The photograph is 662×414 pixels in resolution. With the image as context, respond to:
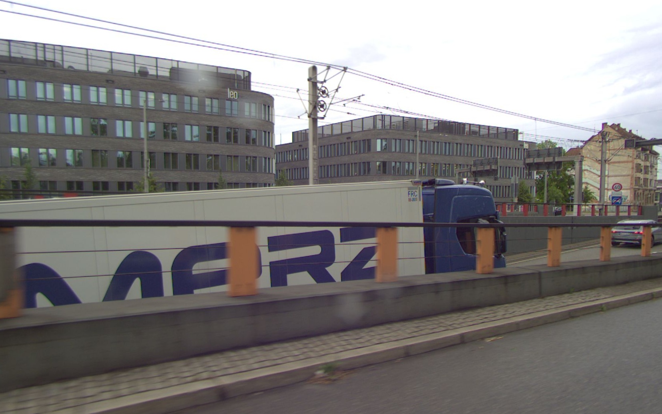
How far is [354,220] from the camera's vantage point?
671 cm

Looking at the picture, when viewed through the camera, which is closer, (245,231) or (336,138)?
(245,231)

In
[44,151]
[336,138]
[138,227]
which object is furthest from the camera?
[336,138]

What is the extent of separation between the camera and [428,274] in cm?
791

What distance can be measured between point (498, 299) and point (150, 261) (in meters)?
5.14

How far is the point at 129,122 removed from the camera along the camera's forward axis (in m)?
48.2

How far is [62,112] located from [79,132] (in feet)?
8.69

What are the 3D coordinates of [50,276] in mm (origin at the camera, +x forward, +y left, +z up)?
(4330, 3174, -754)

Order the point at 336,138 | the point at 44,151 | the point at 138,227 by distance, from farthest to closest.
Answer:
the point at 336,138 → the point at 44,151 → the point at 138,227

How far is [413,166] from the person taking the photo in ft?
225

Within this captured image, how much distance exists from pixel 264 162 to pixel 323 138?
65.2 feet

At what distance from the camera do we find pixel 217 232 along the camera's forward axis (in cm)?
543

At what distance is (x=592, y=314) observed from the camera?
6.60m

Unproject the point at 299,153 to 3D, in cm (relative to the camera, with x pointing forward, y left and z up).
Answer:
(7960, 634, 1029)

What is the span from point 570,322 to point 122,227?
21.8 feet

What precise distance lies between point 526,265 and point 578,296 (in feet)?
41.2

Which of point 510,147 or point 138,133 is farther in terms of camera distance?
point 510,147

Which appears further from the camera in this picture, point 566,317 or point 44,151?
point 44,151

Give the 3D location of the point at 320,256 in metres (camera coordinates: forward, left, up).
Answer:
(6.33, 0.18, -0.77)

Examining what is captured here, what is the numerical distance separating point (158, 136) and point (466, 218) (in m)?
48.8

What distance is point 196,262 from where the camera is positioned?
5218 mm

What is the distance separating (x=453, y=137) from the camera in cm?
7264

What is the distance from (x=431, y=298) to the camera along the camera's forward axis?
5.45m
